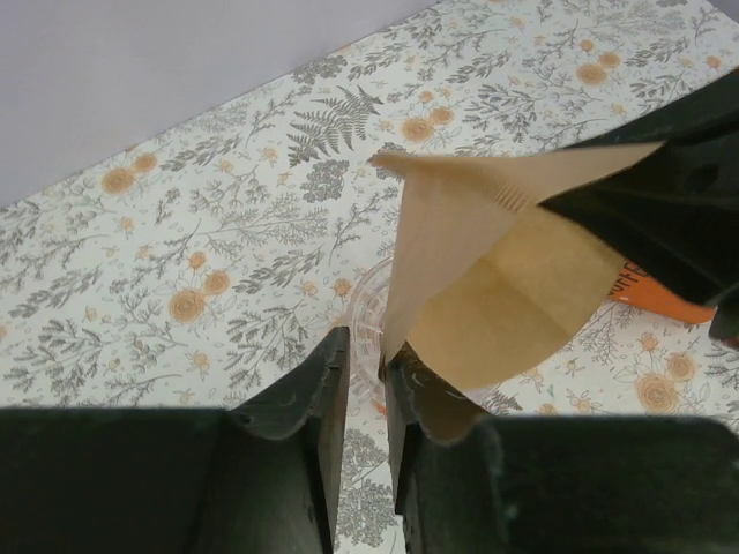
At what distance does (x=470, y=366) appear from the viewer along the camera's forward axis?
0.555 feet

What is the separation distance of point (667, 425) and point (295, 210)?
53.3 centimetres

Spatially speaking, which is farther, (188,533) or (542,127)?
(542,127)

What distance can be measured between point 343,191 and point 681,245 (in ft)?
1.480

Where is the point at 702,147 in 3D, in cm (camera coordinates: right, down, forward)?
(8.2, -3.3, 11.0)

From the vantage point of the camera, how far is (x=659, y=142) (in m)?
0.121

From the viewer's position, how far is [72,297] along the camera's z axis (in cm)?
50.8

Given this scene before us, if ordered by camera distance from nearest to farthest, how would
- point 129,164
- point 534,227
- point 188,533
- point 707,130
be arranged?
point 188,533, point 707,130, point 534,227, point 129,164

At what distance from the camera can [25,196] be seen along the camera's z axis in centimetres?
55.8

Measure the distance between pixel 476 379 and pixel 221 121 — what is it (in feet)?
1.805

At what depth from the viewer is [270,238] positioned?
531 mm

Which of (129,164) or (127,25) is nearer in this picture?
(127,25)

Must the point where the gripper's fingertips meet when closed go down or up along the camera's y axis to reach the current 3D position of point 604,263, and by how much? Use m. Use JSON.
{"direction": "up", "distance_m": 0.026}

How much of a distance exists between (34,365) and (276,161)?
0.356m

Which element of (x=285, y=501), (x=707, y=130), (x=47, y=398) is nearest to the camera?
(x=285, y=501)

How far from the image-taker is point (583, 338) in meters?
0.481

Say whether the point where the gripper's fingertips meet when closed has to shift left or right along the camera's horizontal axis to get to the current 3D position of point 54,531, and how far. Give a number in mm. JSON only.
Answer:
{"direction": "left", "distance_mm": 18}

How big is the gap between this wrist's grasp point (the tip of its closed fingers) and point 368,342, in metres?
0.337

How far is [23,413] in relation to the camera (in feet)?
0.112

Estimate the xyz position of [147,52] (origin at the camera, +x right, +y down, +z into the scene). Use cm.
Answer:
(-25.1, -25.6, 49.9)

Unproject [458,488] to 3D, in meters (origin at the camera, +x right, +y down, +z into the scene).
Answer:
(0.009, 0.020, 0.044)

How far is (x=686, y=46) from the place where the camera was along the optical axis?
636 mm

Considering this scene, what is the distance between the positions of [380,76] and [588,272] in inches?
21.12

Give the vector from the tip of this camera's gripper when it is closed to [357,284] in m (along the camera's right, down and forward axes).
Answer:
(-0.014, -0.016, 0.359)

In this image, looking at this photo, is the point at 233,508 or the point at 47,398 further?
the point at 47,398

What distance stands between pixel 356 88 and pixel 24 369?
52.2 centimetres

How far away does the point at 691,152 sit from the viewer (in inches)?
4.41
